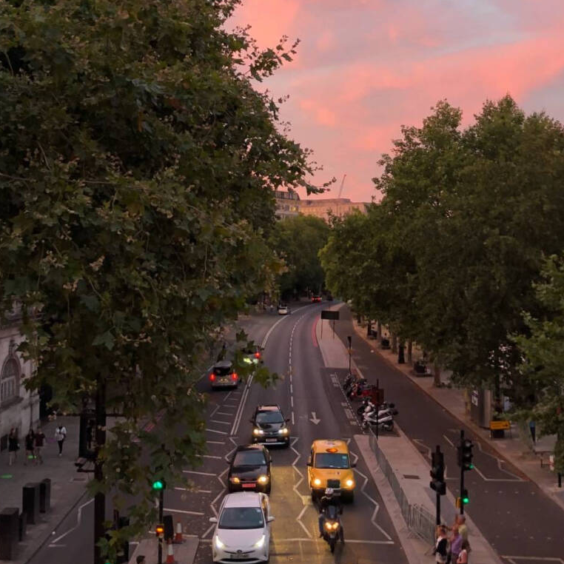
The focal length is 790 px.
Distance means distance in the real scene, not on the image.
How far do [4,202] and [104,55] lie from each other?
7.40ft

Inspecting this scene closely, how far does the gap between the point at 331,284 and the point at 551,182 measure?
43.4 meters

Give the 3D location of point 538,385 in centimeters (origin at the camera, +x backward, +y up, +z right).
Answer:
(-3040, -389, 967)

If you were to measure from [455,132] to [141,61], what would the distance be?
4348 centimetres

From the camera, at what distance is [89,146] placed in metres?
9.90

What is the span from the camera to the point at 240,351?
33.5 feet

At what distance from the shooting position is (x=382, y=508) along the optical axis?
26.9 m

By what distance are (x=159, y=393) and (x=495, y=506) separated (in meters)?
20.7

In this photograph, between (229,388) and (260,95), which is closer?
(260,95)

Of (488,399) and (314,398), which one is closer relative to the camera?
(488,399)

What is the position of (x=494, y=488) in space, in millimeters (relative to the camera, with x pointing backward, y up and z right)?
(-30157, -7684, 7934)

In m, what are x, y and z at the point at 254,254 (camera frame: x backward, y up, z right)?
(-10.29, 0.35, -0.36)

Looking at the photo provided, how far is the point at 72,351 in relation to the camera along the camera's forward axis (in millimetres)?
9163

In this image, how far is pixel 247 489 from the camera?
2726 centimetres

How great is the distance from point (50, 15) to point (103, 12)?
82 cm

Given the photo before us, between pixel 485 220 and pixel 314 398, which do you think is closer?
pixel 485 220

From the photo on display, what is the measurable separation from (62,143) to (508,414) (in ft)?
55.6

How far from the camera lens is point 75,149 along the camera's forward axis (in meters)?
9.92

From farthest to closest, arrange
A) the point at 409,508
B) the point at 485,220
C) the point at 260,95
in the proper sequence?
the point at 485,220, the point at 409,508, the point at 260,95

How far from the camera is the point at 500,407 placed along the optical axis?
121ft

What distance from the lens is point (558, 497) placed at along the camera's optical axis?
94.9 feet

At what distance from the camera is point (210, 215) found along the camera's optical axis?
10.1 m

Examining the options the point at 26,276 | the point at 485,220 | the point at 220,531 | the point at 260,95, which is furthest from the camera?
the point at 485,220
